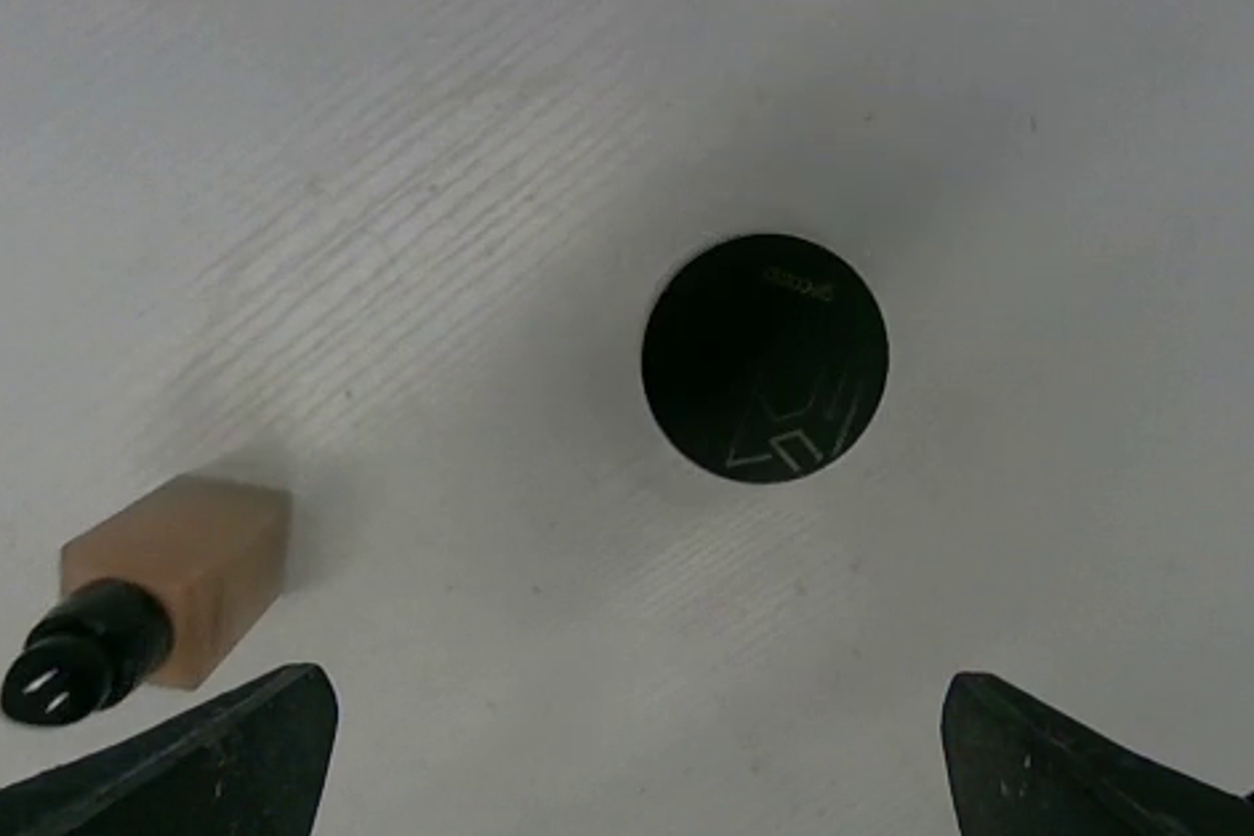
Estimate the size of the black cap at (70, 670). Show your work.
True size ≈ 3.4 cm
Edges: (16, 720), (152, 596)
Size in pixels = √((152 − 16)² + (720 − 596)²) = 184 px
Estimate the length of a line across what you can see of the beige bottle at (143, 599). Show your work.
True size ≈ 4.2 cm
Edges: (98, 524), (194, 684)
Size in pixels = √((194 − 98)² + (684 − 524)²) = 187 px
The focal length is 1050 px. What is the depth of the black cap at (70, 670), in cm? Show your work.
Distance = focal length × true size ÷ size in pixels = 1050 × 3.4 ÷ 184 = 19.4 cm
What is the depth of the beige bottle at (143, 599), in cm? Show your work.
Distance = focal length × true size ÷ size in pixels = 1050 × 4.2 ÷ 187 = 23.6 cm
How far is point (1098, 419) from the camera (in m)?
0.292
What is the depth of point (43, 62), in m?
0.247
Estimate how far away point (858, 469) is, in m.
0.292
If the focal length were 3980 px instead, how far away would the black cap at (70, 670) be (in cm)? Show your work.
Distance = focal length × true size ÷ size in pixels = 3980 × 3.4 ÷ 184 = 73.5 cm
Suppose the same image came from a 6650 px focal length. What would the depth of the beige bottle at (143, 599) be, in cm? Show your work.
Distance = focal length × true size ÷ size in pixels = 6650 × 4.2 ÷ 187 = 149.4 cm
